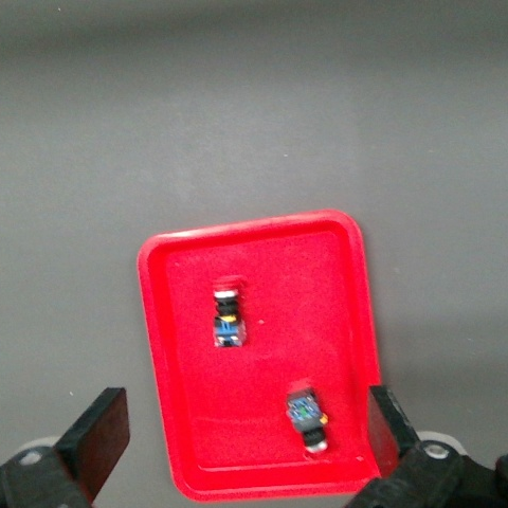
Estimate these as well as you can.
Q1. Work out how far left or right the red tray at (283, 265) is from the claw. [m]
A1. 0.019 right

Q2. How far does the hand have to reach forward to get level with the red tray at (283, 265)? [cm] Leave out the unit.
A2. 33.6

